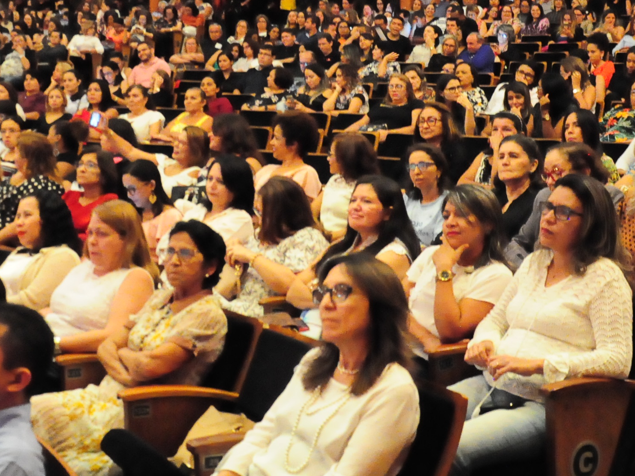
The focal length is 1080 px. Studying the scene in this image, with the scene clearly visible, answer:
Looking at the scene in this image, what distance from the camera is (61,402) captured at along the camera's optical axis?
248cm

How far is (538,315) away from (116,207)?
1172 mm

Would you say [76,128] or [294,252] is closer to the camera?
[294,252]

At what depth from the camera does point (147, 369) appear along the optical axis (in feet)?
8.56

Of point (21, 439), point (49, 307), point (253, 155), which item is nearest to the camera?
point (21, 439)

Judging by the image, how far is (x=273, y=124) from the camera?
16.0ft

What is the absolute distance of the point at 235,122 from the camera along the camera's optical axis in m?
4.78

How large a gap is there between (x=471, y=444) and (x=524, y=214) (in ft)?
4.59

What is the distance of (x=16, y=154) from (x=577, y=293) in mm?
2879

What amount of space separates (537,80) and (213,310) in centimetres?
491

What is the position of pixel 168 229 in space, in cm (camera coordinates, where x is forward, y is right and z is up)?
(404, -56, 4)

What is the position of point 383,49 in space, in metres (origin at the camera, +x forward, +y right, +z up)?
(8.77, 0.54, 1.55)

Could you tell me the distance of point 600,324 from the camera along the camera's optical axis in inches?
94.0

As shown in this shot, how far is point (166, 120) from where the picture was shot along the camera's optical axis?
7376 mm

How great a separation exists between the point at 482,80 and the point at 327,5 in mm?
3370

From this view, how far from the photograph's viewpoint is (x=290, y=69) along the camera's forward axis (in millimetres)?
8196

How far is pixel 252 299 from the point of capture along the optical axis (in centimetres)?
343

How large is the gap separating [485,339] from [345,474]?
674mm

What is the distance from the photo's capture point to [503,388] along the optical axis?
98.5 inches

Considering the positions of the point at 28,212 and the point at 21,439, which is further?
the point at 28,212

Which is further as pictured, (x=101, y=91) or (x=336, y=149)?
(x=101, y=91)

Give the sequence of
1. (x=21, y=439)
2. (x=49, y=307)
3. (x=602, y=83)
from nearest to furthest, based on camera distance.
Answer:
(x=21, y=439), (x=49, y=307), (x=602, y=83)

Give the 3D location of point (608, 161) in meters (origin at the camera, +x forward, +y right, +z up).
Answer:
(3.99, 1.07, 0.28)
